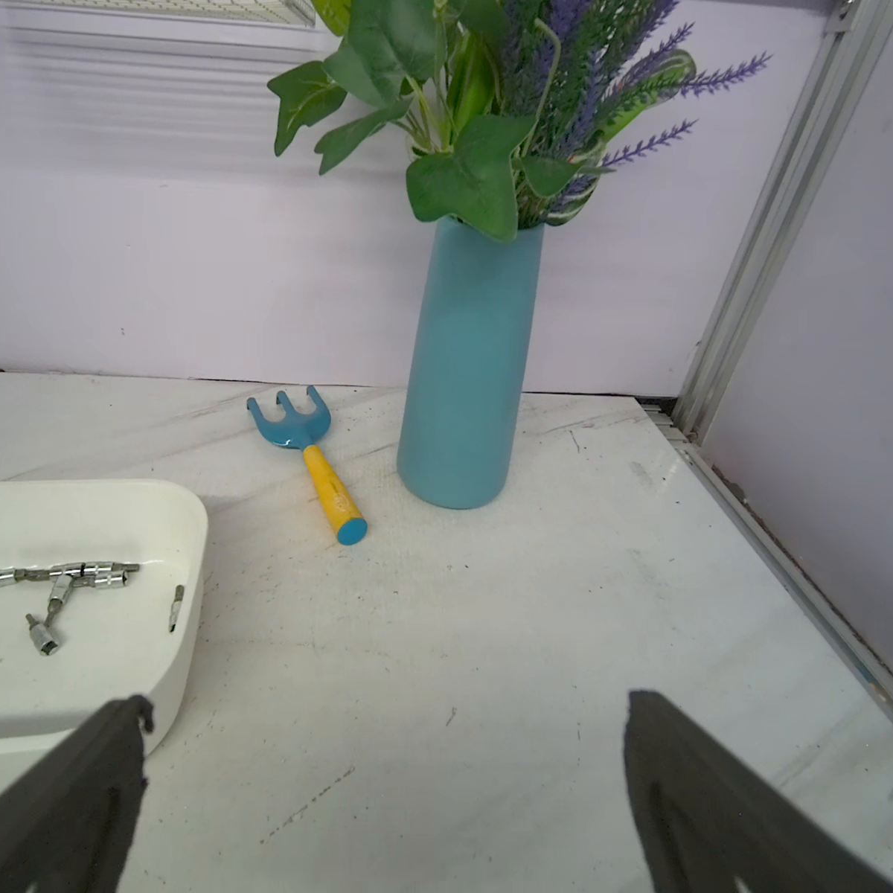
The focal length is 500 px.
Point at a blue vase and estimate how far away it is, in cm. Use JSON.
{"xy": [478, 305], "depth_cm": 33.7}
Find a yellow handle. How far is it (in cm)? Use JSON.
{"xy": [349, 525], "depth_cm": 38.0}
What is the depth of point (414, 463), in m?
0.423
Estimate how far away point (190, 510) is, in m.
0.329
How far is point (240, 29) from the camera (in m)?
0.411
